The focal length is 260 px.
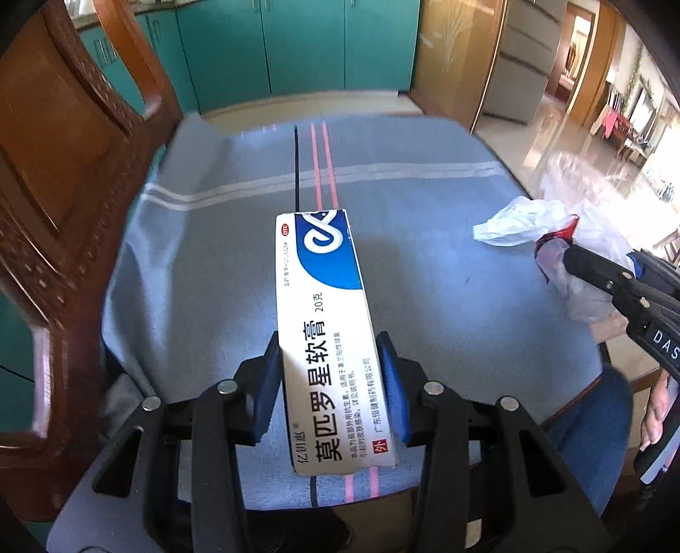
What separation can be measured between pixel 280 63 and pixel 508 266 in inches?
56.69

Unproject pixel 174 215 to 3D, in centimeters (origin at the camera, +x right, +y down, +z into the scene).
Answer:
(-15.6, -6.0, 22.5)

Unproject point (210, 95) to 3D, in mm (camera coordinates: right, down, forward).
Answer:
(-654, -983, 1079)

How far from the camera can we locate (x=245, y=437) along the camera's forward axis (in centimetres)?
6.3

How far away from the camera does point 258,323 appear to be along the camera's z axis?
0.169 m

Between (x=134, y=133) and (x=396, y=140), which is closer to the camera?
(x=134, y=133)

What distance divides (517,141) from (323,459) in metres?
1.828

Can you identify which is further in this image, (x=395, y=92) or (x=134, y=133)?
(x=395, y=92)

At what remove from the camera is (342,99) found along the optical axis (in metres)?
1.243

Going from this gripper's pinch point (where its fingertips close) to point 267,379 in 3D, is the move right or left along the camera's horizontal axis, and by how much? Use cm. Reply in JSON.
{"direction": "left", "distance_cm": 2.2}

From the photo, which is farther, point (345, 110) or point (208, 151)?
point (345, 110)

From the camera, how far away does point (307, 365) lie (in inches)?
3.92

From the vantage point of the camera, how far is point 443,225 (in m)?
0.206

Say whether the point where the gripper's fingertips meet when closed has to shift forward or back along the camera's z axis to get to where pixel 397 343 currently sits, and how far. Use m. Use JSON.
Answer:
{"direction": "forward", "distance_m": 0.028}

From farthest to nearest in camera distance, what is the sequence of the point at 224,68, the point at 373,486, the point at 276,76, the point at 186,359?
the point at 276,76 > the point at 224,68 > the point at 186,359 > the point at 373,486

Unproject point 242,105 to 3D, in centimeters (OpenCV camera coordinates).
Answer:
(-49.4, -95.8, 119.9)

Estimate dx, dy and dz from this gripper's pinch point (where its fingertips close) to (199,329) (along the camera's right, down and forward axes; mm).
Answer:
(-92, 4, 37)

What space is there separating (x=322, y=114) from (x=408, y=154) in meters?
1.119

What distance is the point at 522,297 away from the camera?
0.548ft

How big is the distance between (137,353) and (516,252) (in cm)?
32.5

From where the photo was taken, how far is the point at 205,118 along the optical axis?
1176mm

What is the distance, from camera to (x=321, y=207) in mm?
220

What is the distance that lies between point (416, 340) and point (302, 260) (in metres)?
0.092

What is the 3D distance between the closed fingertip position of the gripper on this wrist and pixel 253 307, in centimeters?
7.0

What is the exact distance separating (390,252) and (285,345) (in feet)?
0.393

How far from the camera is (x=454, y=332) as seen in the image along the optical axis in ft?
0.522

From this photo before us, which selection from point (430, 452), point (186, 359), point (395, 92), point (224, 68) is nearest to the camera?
point (430, 452)
